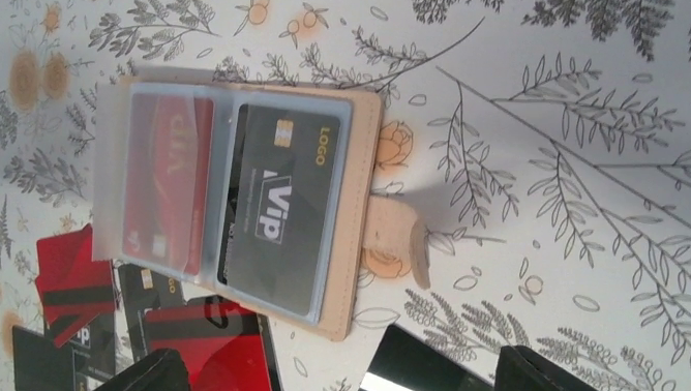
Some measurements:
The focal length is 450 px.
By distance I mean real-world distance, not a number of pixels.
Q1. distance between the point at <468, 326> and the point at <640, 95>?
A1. roughly 3.7 inches

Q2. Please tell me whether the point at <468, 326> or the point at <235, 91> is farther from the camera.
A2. the point at <235, 91>

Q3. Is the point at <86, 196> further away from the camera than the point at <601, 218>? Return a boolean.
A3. true

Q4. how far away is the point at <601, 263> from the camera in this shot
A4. roughly 5.6 inches

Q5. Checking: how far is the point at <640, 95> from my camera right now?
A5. roughly 5.4 inches

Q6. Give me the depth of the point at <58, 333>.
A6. roughly 11.8 inches

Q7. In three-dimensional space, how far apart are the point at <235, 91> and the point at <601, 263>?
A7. roughly 6.4 inches

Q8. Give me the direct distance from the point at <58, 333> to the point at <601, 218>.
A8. roughly 13.2 inches

